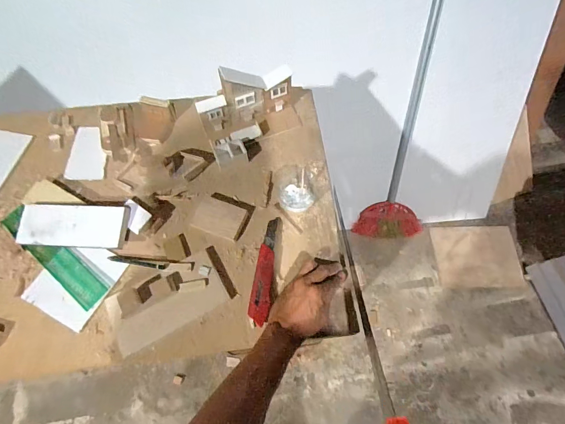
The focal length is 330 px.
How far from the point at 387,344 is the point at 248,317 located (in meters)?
0.90

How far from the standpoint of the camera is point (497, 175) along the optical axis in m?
1.33

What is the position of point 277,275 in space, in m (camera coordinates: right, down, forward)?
(-0.009, 0.107, 0.566)

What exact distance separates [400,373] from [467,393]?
0.767 feet

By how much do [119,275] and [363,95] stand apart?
918mm

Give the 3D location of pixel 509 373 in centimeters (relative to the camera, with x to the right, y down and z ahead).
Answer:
(81.6, 58.0, 120.2)

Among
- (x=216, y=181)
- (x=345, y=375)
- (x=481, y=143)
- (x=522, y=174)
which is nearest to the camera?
(x=216, y=181)

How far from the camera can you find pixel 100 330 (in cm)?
52.3

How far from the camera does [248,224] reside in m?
0.60

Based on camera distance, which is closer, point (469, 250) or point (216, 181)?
point (216, 181)

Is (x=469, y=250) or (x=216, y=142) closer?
(x=216, y=142)

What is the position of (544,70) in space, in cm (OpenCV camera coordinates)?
(108.8, -59.0, 138.9)

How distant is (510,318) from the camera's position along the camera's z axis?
1.26 metres

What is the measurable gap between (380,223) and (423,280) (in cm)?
27.4

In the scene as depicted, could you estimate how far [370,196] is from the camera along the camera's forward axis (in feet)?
4.30

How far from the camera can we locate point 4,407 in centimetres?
105.3

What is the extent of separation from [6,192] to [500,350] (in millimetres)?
1540

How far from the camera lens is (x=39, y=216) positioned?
0.55m

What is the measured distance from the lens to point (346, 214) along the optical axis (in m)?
1.34

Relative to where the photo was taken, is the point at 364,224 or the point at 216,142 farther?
the point at 364,224

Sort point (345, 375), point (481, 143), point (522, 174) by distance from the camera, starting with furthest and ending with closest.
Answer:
1. point (522, 174)
2. point (481, 143)
3. point (345, 375)

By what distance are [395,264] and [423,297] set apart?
0.16 metres

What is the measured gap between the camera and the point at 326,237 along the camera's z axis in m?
0.60
